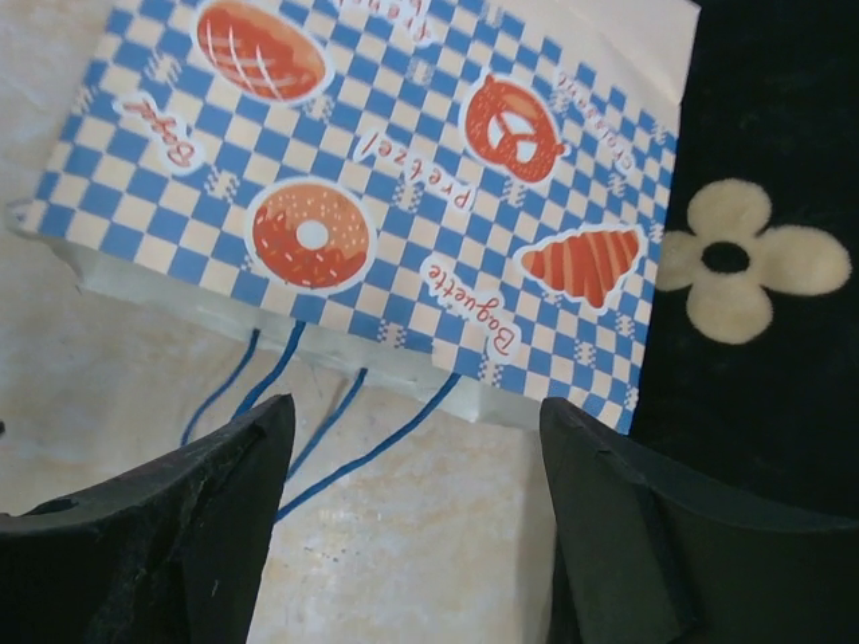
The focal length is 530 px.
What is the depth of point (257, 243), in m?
0.206
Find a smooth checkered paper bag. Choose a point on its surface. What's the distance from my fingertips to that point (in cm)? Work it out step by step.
Where the fingertips would meet: pixel (416, 397), depth ~ 14.9 cm
Smooth checkered paper bag: pixel (427, 180), depth ~ 22.8 cm
Ahead = object depth - fingertip depth = 22.8 - 14.9 = 7.9 cm
Right of the fingertips ~ 0.3 cm
Down from the fingertips ~ -8.3 cm
Straight-line distance = sqrt(ahead**2 + right**2 + down**2) = sqrt(7.9**2 + 0.3**2 + (-8.3)**2) = 11.5 cm
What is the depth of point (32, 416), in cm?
29.6
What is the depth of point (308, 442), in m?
0.351
